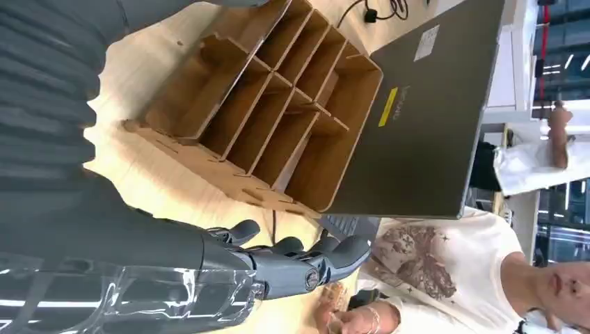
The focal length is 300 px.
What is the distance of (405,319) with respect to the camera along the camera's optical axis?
2.449ft

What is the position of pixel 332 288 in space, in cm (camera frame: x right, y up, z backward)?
(7.0, -22.7, -57.2)

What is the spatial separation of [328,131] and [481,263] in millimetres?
682

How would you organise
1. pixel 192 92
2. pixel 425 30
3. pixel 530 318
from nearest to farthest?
pixel 192 92
pixel 425 30
pixel 530 318

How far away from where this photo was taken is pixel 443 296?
0.792 meters

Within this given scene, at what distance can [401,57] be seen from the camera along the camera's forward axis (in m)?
0.511

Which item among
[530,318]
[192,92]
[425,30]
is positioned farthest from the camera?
[530,318]

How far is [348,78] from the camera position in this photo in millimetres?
390

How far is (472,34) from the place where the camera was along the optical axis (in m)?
0.386

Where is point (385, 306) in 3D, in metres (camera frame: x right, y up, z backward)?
(0.219, -0.337, -0.734)

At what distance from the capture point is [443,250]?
2.754 feet

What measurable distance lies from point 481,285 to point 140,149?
0.842 meters

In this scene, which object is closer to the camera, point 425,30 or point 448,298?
point 425,30

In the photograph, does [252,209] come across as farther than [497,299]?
No

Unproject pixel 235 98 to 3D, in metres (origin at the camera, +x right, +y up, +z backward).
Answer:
(-0.061, 0.072, -0.308)

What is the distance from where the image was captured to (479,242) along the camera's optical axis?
0.808m

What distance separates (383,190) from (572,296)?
544mm

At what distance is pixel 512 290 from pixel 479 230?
0.166m

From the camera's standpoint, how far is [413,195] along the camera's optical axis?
33.0cm

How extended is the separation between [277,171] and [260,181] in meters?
0.021

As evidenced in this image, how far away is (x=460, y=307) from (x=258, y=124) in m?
0.771

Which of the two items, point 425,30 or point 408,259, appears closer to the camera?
point 425,30

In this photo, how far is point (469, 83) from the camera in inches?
13.64
